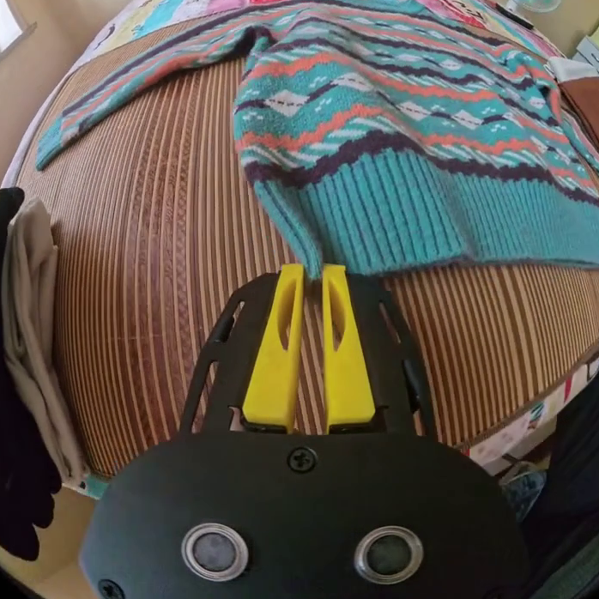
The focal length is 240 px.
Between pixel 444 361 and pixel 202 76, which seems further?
pixel 202 76

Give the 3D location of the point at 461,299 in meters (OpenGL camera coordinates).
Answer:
(0.156, -0.004, -0.204)

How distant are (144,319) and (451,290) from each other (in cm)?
30.5

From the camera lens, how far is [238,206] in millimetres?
234

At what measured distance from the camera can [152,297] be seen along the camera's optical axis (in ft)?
0.734

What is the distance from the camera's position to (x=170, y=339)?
0.713 ft

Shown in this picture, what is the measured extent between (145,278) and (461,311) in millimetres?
319

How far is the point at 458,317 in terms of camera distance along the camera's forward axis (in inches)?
7.98

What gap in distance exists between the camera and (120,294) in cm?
22.5

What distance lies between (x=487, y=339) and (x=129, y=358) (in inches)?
14.26

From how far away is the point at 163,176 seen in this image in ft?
0.800

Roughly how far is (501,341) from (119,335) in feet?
1.303

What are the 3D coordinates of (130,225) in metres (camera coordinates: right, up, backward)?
(-0.198, 0.080, -0.236)

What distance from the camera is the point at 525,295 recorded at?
19.9cm

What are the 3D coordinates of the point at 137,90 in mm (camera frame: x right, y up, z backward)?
(-291, 347, -263)

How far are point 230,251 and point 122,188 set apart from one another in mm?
187

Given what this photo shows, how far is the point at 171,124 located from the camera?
0.843 feet

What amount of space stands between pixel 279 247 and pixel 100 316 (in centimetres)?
21.6

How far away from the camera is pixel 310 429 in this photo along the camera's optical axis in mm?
193
